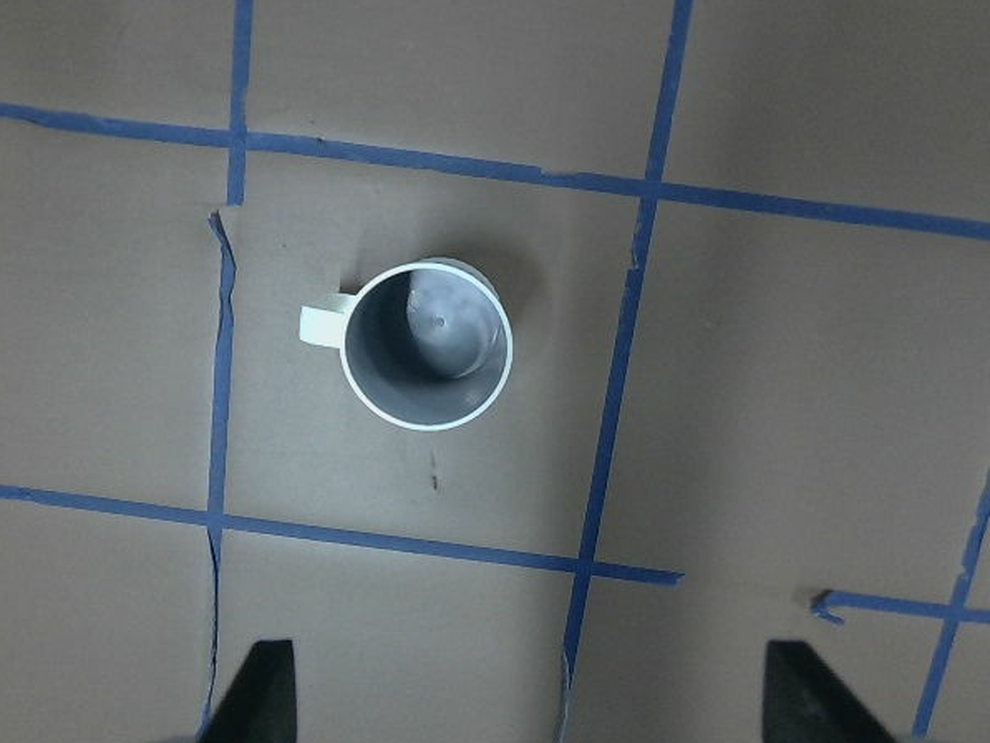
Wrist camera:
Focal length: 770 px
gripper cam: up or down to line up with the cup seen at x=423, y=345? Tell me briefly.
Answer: Shift up, then it points at the cup seen at x=423, y=345.
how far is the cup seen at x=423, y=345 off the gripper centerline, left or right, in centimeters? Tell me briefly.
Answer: Something like 3.9 centimetres to the left.
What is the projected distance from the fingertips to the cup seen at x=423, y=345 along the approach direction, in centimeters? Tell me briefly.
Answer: It's 31.4 centimetres.
